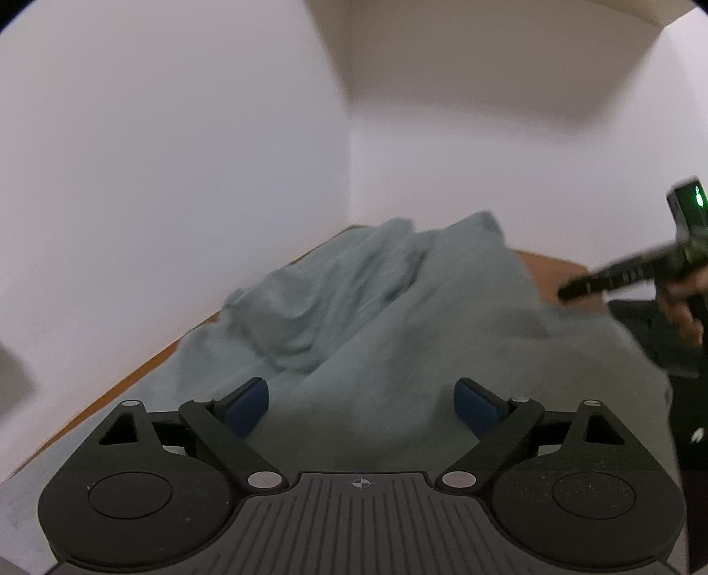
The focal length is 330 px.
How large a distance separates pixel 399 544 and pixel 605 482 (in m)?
0.04

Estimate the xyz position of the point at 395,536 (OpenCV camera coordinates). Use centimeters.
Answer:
(0.6, 3.7, 4.3)

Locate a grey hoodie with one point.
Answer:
(398,336)

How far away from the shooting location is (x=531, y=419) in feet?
0.26

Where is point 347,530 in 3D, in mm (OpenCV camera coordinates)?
(-2, 37, 44)

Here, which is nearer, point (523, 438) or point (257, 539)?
point (257, 539)

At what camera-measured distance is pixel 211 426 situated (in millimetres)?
79

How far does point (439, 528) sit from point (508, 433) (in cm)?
4.0

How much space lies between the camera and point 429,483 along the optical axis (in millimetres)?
57

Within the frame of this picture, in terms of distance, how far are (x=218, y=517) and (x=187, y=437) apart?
0.05m

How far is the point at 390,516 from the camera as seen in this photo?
0.156 feet

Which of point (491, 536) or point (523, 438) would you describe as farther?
point (523, 438)

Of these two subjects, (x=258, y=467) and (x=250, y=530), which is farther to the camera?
(x=258, y=467)

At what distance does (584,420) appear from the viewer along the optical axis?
0.07 m

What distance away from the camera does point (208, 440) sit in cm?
7.1

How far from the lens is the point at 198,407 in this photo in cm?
8.9

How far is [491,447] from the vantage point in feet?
0.23
